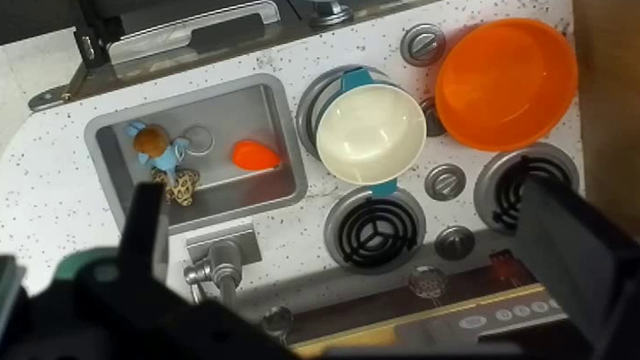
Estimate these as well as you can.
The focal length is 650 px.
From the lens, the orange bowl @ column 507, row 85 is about 79.4 cm away.
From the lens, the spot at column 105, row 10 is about 53.3 cm away.
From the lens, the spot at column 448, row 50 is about 78.1 cm away.
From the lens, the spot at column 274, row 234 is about 87.2 cm away.
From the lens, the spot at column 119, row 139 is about 83.3 cm away.
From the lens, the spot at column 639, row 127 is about 72.5 cm away.
